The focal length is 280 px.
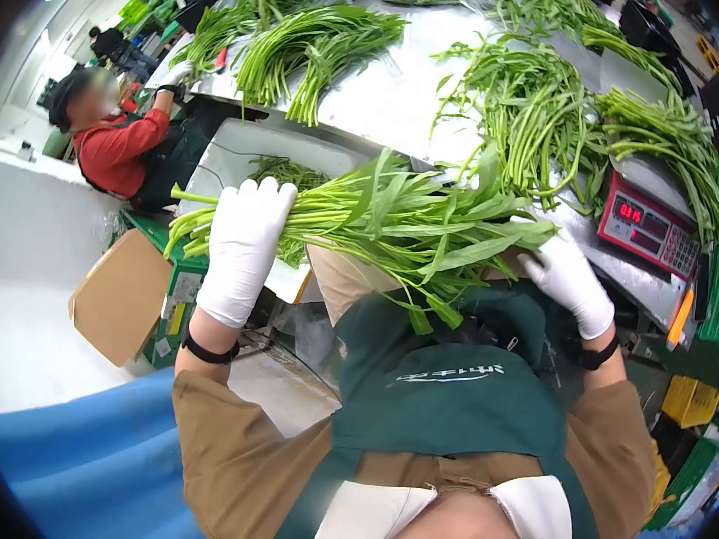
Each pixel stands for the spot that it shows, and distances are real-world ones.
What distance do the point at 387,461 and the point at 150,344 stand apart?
859 mm

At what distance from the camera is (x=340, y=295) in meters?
0.543

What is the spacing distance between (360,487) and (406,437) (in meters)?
0.078

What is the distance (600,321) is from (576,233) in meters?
0.195

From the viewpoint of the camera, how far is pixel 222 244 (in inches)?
9.78

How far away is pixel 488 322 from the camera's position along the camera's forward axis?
465mm

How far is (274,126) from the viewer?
32.17 inches

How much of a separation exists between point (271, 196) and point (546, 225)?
0.337m

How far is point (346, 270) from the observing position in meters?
0.526

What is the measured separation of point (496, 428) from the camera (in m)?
0.209

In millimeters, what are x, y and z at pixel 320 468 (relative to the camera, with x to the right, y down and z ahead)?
(-35, 173, 192)

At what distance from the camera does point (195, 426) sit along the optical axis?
230mm

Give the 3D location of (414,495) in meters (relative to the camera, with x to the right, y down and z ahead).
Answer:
(0.036, 0.157, 0.141)

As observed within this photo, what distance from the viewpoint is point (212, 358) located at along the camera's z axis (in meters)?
0.286

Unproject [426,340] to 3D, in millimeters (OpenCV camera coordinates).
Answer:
(112, 119, 443)

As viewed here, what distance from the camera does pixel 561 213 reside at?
376mm
